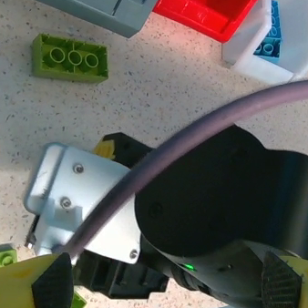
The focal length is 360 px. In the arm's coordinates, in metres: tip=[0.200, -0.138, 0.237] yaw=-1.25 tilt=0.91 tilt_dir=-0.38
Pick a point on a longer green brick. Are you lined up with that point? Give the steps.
Longer green brick: at (70, 58)
Where the gripper would land if lowered straight down: (30, 240)
Error right in the picture ~ 0.062 m
Error up in the picture ~ 0.147 m
Picture right, in the arm's axes = (cos(yaw), sin(yaw)) = (cos(-1.25), sin(-1.25)) = (0.315, -0.949)
Picture up, in the arm's axes = (-sin(yaw), cos(yaw)) = (0.949, 0.315)
Move = error right * picture right + error up * picture up = 0.062 * (0.315, -0.949) + 0.147 * (0.949, 0.315) = (0.159, -0.013) m
New position = tip + move = (0.200, -0.138) + (0.159, -0.013) = (0.359, -0.151) m
Distance to move = sqrt(0.159**2 + (-0.013)**2) = 0.160 m
Lined up (within 0.02 m)? 0.160 >= 0.02, so no
